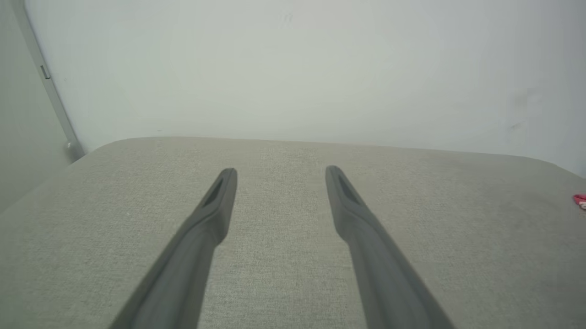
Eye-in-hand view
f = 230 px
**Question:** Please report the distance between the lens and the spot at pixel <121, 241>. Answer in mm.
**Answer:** 246 mm

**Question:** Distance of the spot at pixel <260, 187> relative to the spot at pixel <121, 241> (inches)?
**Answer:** 7.1 in

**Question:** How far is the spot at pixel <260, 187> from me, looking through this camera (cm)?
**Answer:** 34.3 cm

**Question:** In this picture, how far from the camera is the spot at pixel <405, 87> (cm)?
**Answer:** 64.3 cm

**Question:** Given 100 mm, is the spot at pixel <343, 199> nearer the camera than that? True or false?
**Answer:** True

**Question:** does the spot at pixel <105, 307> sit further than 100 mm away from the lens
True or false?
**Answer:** True

